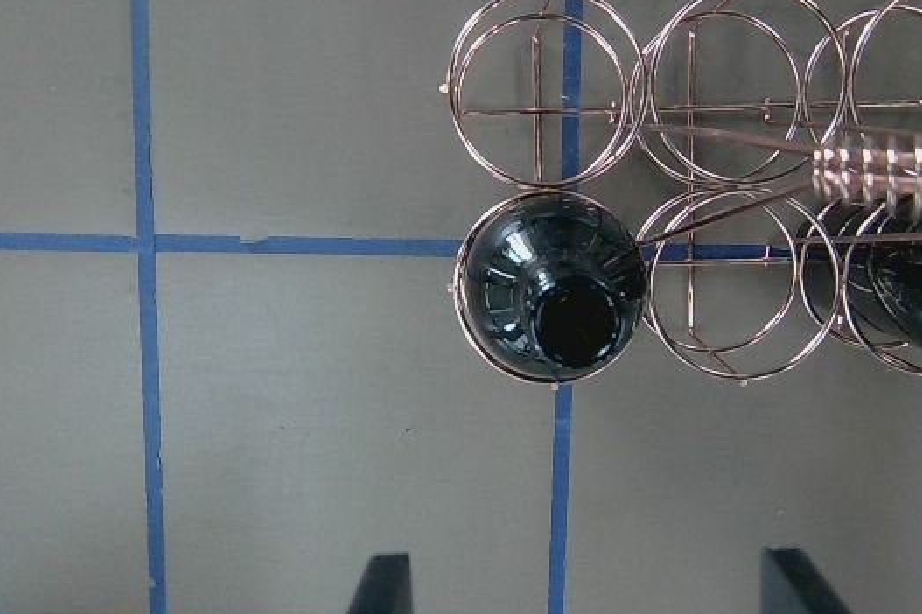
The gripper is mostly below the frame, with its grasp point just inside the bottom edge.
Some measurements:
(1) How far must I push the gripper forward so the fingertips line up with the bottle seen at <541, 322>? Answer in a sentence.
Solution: Counting only the direction the gripper points, the bottle seen at <541, 322> is ahead of the jaw tips by 0.062 metres.
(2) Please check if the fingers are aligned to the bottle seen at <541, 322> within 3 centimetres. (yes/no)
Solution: No
